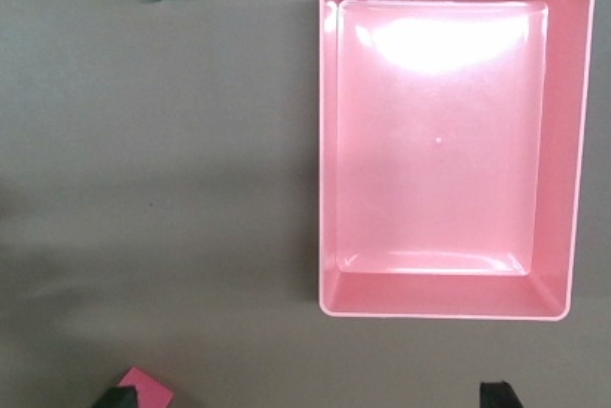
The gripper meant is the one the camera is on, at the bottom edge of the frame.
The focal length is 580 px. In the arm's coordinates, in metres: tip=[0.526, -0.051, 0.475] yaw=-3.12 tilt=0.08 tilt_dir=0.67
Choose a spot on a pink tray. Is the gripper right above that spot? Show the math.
Pink tray: at (575, 150)
Going straight down, the gripper lands at: (363, 163)
Error right in the picture ~ 0.200 m
Error up in the picture ~ 0.024 m
Picture right, in the arm's axes = (cos(yaw), sin(yaw)) = (cos(-3.12), sin(-3.12)) = (-1.000, -0.022)
Picture up, in the arm's axes = (-sin(yaw), cos(yaw)) = (0.022, -1.000)
Move = error right * picture right + error up * picture up = 0.200 * (-1.000, -0.022) + 0.024 * (0.022, -1.000) = (-0.199, -0.028) m
Goal = tip + move = (0.526, -0.051) + (-0.199, -0.028) = (0.327, -0.079) m
Distance to move = sqrt((-0.199)**2 + (-0.028)**2) = 0.201 m
Lined up (within 0.02 m)? 0.201 >= 0.02, so no
